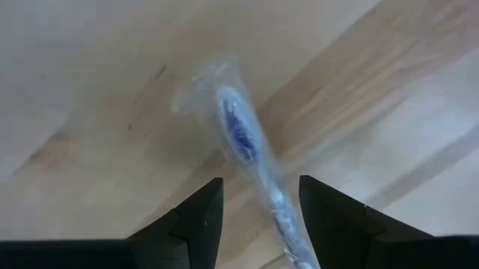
Looking through the gripper camera, what's the vertical distance between the gripper's aim line and the plastic-wrapped toothbrush, in inches? Tell me briefly.
It's 1.2 in up.
How far should you strafe to line up with the plastic-wrapped toothbrush, in inches? Tell me briefly.
About 0.6 in left, I think.
